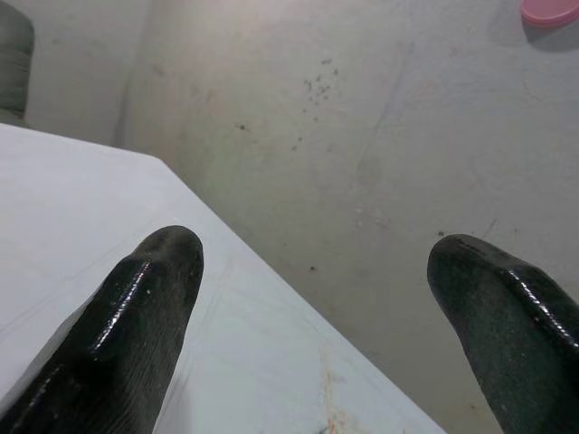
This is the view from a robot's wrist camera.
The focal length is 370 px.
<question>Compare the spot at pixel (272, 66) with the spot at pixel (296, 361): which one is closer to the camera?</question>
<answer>The spot at pixel (296, 361).</answer>
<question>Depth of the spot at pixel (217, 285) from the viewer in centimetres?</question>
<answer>38.3 cm.</answer>
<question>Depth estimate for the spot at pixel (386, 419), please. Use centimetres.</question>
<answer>29.1 cm.</answer>
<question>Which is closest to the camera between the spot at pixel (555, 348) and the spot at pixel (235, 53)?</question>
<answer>The spot at pixel (555, 348).</answer>
